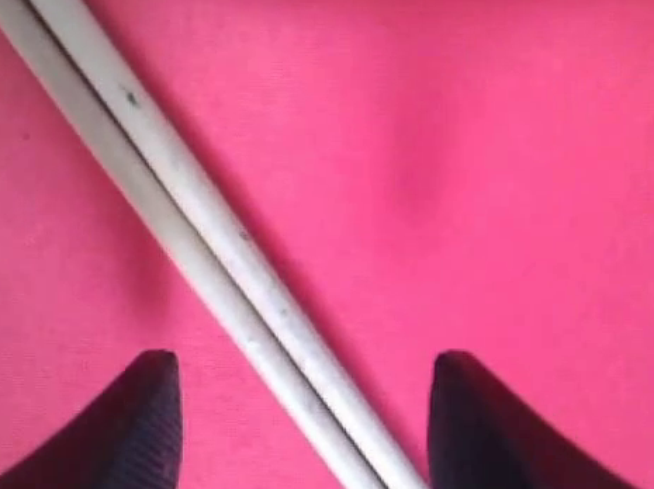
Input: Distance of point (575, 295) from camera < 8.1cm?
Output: no
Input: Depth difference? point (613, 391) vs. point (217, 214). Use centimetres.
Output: approx. 3.8cm
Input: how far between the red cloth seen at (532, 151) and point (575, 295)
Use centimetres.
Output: approx. 3.5cm
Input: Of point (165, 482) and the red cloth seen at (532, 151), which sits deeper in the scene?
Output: the red cloth seen at (532, 151)
